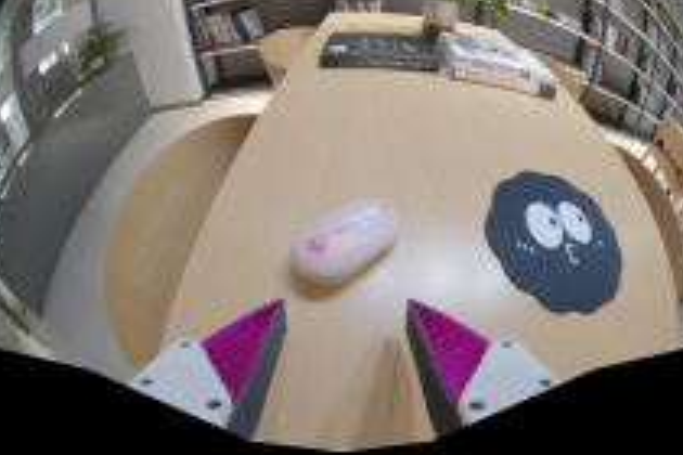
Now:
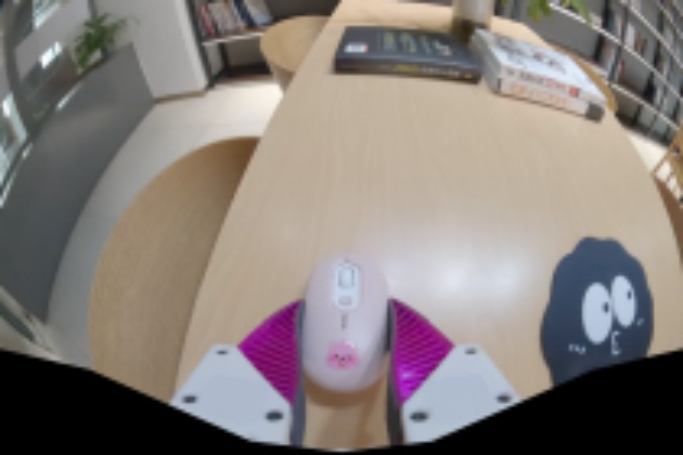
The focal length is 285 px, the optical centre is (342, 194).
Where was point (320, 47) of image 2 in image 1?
[309, 49]
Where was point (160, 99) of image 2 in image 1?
[158, 108]
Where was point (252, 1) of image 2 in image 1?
[247, 15]
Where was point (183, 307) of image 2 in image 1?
[189, 253]
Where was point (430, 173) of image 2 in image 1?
[390, 128]
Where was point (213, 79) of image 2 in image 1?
[209, 90]
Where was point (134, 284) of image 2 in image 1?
[149, 226]
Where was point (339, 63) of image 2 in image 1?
[324, 59]
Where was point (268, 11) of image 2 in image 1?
[261, 25]
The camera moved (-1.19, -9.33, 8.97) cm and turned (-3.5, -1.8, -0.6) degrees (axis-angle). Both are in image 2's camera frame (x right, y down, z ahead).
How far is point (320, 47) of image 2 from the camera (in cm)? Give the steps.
Same point in image 1: (309, 49)
Lens distortion: too large to triangulate
Depth ≈ 52.6 cm
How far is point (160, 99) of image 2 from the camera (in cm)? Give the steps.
Same point in image 1: (158, 108)
Lens distortion: too large to triangulate
Depth ≈ 202.1 cm
